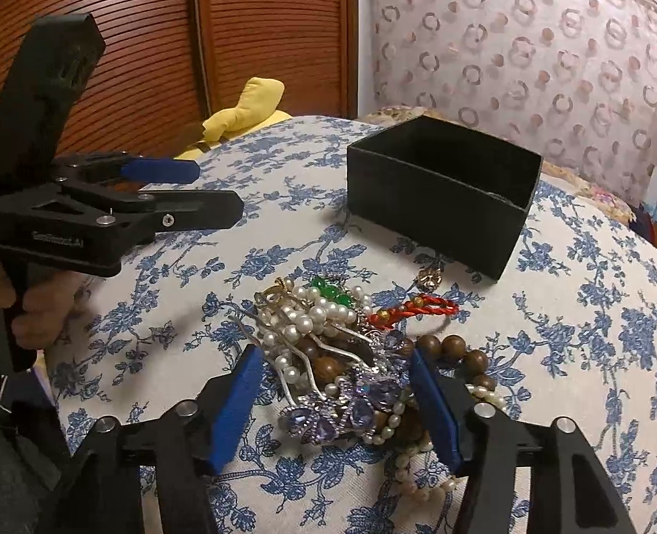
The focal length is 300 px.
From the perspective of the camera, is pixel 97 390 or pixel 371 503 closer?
pixel 371 503

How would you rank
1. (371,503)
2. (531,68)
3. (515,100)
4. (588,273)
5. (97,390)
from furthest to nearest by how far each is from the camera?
(515,100), (531,68), (588,273), (97,390), (371,503)

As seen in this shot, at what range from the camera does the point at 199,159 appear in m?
0.35

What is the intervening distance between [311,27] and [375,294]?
1222 mm

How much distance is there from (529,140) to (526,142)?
0.03 m

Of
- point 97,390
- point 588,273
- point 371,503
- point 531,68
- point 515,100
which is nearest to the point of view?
point 371,503

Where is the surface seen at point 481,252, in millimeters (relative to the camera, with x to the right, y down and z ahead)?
(97, -10, 171)

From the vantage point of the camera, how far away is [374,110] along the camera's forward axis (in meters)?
2.17

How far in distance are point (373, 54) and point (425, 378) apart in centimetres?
245.8

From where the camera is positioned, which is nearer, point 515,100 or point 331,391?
point 331,391

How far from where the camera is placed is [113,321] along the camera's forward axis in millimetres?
165

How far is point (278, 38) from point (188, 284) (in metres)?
1.05

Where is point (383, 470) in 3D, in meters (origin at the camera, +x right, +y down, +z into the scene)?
(0.023, 0.086, 0.102)

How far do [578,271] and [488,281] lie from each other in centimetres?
9.7

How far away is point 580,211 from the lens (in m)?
0.24

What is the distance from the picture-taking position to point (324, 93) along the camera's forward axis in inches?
45.13

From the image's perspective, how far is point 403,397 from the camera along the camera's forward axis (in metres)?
0.11

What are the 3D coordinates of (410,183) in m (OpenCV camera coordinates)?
(0.052, -0.054, 0.179)

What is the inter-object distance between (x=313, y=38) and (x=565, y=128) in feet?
5.37

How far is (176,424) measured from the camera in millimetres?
63

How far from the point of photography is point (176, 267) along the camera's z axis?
20.1 cm

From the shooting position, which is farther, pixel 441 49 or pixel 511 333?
pixel 441 49

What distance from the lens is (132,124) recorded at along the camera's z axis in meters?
0.63
